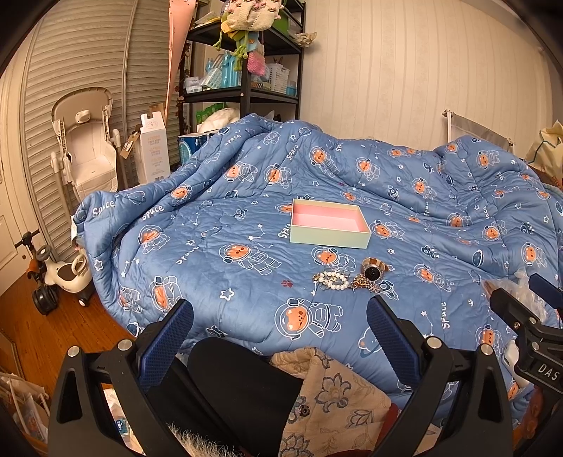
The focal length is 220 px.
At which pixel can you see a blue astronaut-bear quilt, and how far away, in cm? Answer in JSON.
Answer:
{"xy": [246, 218], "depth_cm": 59.8}

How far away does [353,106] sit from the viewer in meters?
1.333

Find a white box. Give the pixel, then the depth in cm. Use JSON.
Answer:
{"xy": [151, 151], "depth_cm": 70.7}

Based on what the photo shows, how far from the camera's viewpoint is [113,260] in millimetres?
428

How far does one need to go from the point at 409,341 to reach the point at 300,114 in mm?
1803

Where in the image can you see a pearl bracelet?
[331, 280]

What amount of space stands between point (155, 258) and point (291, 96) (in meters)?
1.461

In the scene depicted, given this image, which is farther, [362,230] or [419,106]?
[419,106]

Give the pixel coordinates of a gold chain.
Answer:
(364, 283)

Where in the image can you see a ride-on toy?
(60,274)

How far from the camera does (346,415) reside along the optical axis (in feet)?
0.629

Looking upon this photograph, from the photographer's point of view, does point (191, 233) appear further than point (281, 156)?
No

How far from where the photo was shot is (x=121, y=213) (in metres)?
0.437

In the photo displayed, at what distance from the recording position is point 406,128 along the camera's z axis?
1.232m

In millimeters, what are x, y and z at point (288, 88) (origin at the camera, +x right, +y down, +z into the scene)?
(58, -1104, 1323)

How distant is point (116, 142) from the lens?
3.449 ft

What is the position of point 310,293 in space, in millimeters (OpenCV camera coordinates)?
(54, 102, 378)

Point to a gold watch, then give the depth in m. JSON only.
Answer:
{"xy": [374, 268], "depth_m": 0.415}

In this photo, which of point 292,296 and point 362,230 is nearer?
point 292,296

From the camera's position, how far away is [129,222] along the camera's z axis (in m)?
0.466

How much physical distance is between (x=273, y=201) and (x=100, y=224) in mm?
529

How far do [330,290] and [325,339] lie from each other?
110 mm

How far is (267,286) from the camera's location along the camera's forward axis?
1.252 ft
